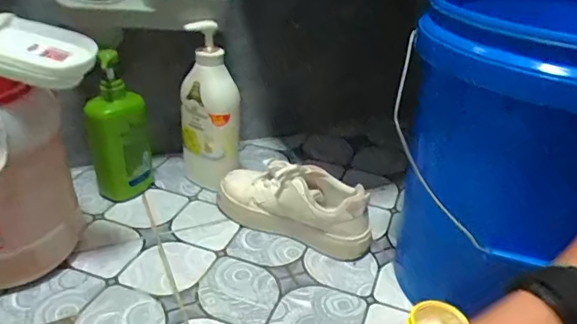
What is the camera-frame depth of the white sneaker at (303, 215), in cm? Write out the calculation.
Opposite edges: (221, 180), (372, 235)
True span parallel to the image plane: about 24.6 cm
Span in the image = sqrt((372 - 221)^2 + (235 - 180)^2) = 161 px
Focal length: about 470 px
Distance = focal length * true span / span in the image = 470 * 24.6 / 161 = 71.8 cm
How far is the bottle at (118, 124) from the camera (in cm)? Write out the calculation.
Opposite edges: (106, 49), (128, 200)
True span parallel to the image plane: about 24.4 cm
Span in the image = sqrt((128 - 106)^2 + (200 - 49)^2) = 153 px
Distance = focal length * true span / span in the image = 470 * 24.4 / 153 = 75.0 cm
